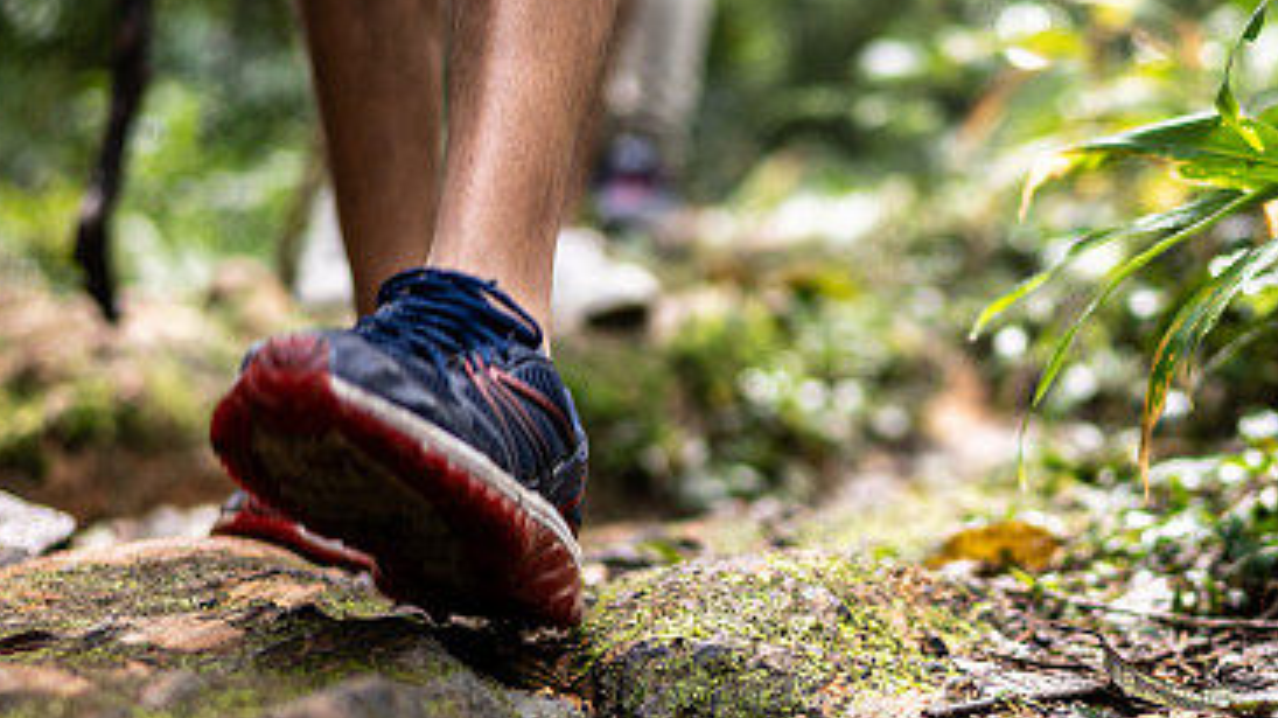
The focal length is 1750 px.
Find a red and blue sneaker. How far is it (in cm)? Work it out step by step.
Pixel: (421, 446)
Edges: (260, 344), (579, 551)
Apparent span = √((579 − 260)² + (551 − 344)²) = 380 px
True span ≈ 18.6 cm
Depth = focal length × true span ÷ apparent span = 1750 × 18.6 ÷ 380 = 85.7 cm
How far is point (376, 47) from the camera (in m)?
1.230
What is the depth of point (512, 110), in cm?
95.5
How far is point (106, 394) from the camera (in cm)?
167.9
